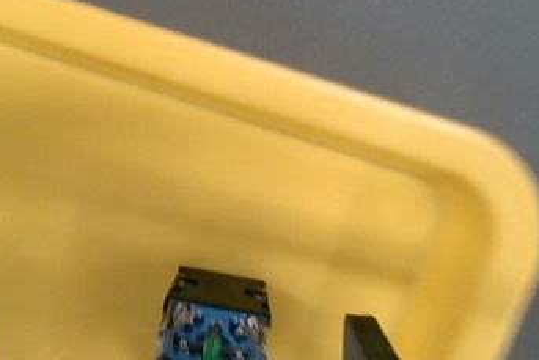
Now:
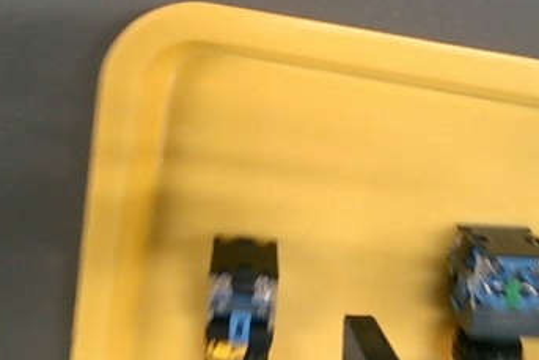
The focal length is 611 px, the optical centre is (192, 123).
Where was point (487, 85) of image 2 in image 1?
[186, 79]
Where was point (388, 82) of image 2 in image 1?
[102, 76]
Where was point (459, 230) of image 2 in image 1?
[179, 273]
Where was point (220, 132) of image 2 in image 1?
out of view
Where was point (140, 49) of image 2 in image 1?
out of view
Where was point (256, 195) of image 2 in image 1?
out of view
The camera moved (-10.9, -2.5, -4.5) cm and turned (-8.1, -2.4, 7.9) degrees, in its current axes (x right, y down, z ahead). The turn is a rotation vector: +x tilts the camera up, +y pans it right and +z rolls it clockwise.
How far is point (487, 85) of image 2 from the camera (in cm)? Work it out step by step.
Same point in image 1: (186, 79)
Lens distortion: small
Corrected for the turn = (186, 79) rotated by (8.1, 2.4, -7.9) degrees = (200, -10)
Disparity in x = 200 - 487 = -287 px
Pixels from centre = 200 - 192 = 8 px
Depth = (focal length * move right - pixels from centre * move ahead) / disparity = (611 * (-10.9) - 8 * (-4.5)) / (-287) = (-6659.9 - (-36)) / (-287) = -6623.9 / (-287) = 23.1 cm
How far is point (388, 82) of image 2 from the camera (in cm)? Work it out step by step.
Same point in image 1: (102, 76)
Lens distortion: small
Corrected for the turn = (102, 76) rotated by (8.1, 2.4, -7.9) degrees = (115, 0)
Disparity in x = 115 - 388 = -273 px
Pixels from centre = 115 - 192 = -77 px
Depth = (focal length * move right - pixels from centre * move ahead) / disparity = (611 * (-10.9) - (-77) * (-4.5)) / (-273) = (-6659.9 - 346.5) / (-273) = -7006.4 / (-273) = 25.7 cm
